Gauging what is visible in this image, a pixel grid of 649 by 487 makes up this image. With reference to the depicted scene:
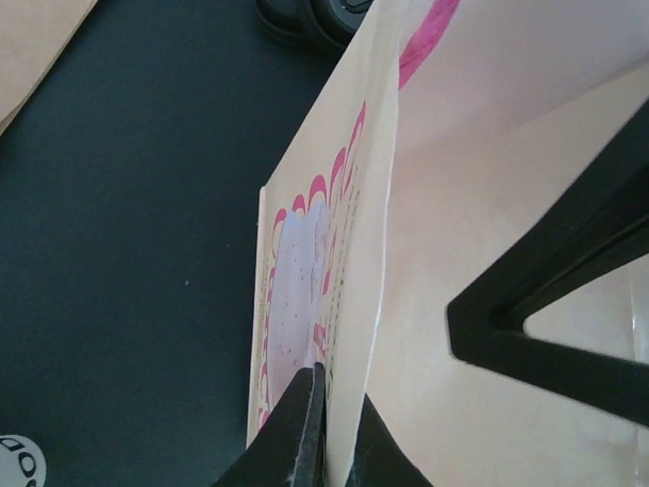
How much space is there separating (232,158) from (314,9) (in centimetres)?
14.7

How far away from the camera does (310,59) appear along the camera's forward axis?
0.40 meters

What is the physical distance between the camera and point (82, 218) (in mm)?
362

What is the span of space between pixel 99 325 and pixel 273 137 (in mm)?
220

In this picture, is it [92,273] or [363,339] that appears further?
[92,273]

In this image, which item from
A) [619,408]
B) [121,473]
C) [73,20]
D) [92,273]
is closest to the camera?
[619,408]

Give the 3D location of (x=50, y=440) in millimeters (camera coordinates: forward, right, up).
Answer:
(329, -219, -158)

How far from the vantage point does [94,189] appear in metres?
0.37

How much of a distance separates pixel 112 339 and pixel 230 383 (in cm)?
10.5

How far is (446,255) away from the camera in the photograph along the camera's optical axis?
298 millimetres

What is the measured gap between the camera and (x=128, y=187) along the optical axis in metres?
0.37

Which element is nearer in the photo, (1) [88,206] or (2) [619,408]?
(2) [619,408]

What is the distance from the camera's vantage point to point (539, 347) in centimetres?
8.4

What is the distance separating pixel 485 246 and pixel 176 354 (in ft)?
0.84

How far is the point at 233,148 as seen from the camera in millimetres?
377

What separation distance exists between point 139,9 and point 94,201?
0.640 feet

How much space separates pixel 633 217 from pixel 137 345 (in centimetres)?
35.1

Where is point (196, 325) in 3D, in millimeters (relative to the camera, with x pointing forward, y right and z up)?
(348, -107, -69)

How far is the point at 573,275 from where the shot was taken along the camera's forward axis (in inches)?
3.69

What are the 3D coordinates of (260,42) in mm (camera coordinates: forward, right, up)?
(397, -61, 192)

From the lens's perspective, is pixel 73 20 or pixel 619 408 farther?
pixel 73 20

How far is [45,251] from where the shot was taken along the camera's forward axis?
356mm

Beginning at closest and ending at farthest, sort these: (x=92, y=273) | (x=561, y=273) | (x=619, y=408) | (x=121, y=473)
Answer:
1. (x=619, y=408)
2. (x=561, y=273)
3. (x=121, y=473)
4. (x=92, y=273)
